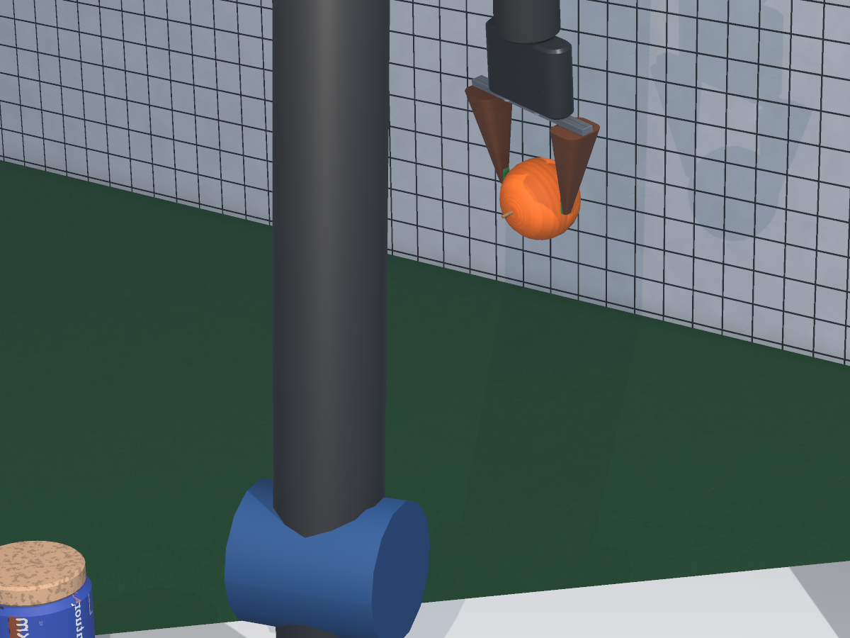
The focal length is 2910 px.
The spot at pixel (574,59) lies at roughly 4.64 meters from the camera.
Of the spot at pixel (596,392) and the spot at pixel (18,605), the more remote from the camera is the spot at pixel (596,392).
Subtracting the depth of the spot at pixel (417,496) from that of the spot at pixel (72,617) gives -2.05 meters.
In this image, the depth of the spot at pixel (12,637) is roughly 2.00 meters.
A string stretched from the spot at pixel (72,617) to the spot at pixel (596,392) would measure 2.45 meters.
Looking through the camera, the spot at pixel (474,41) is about 4.76 meters away.
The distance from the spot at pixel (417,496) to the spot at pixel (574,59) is 0.92 meters.
